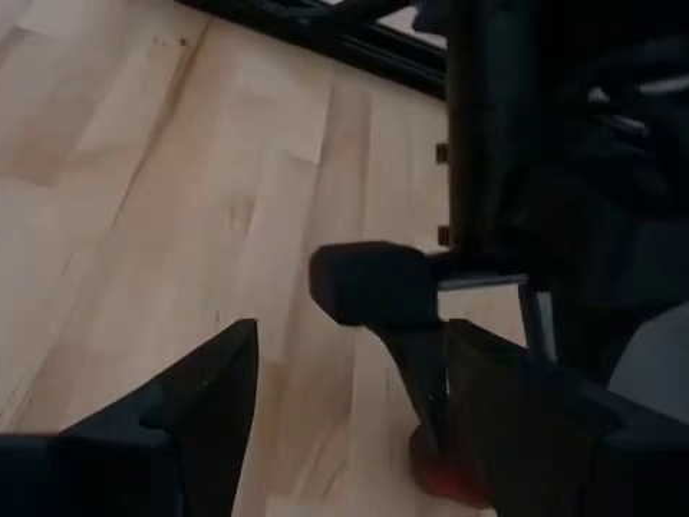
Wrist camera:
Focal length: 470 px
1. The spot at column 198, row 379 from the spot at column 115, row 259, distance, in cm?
~25.9 cm
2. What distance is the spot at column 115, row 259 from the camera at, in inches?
~11.7 in
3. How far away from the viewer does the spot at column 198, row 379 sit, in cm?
~7.2 cm
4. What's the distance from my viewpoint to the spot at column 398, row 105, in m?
~0.500 m
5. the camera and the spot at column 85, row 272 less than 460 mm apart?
Yes
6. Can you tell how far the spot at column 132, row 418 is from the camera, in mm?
~59 mm
